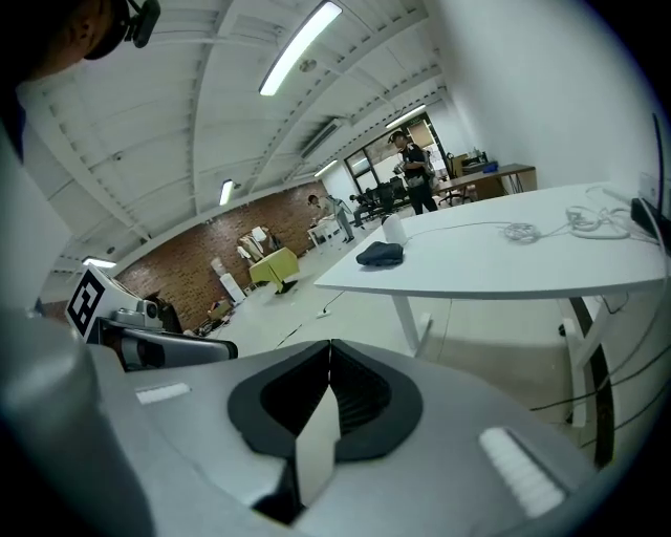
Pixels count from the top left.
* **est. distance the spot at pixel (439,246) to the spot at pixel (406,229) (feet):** 1.0
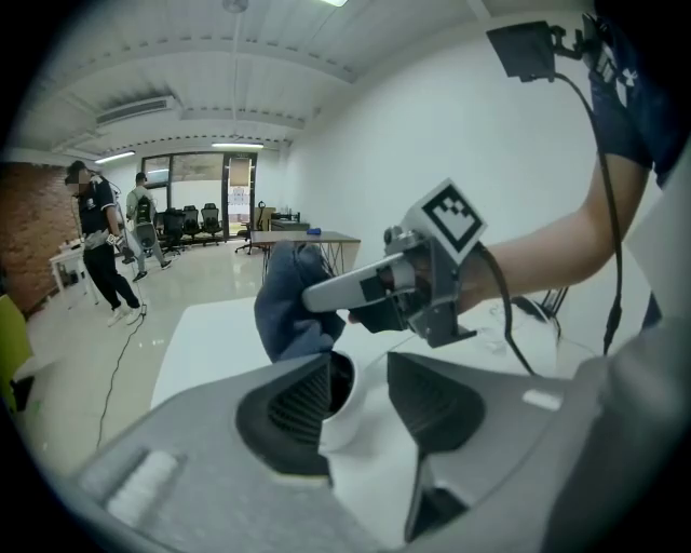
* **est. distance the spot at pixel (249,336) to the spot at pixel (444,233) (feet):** 1.1
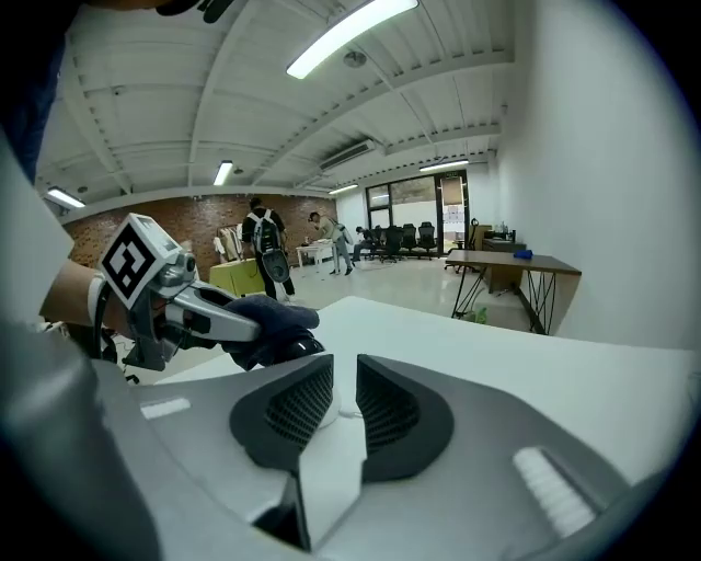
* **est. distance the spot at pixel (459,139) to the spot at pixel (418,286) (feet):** 9.7
